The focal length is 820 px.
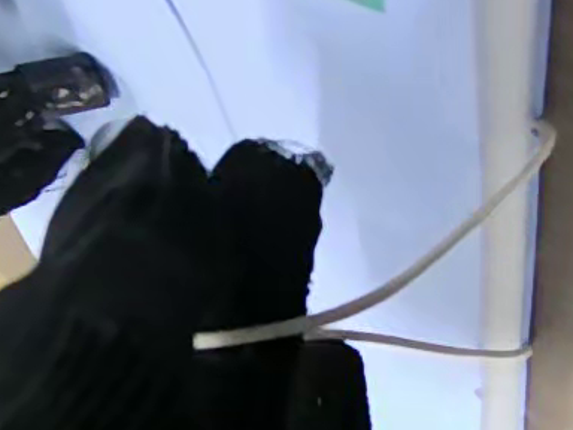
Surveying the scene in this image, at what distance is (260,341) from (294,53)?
0.275 feet

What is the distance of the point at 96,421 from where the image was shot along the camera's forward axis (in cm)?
6.7

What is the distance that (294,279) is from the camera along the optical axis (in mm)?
113

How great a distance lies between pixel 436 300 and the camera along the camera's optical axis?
20.0 centimetres

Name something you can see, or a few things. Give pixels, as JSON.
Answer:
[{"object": "thin white string", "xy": [433, 256]}]

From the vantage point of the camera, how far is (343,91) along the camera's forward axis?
0.170 meters

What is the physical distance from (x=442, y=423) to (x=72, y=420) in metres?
0.195

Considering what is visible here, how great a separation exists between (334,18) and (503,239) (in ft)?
0.197

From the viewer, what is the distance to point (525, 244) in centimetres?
18.1

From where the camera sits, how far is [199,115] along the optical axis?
223 millimetres

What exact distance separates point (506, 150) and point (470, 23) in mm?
33

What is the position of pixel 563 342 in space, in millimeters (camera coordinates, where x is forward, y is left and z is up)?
(206, -71, -33)

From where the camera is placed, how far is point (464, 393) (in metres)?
0.226

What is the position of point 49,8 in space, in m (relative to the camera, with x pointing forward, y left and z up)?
(0.241, 0.068, 0.059)

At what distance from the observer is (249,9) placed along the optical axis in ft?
0.569
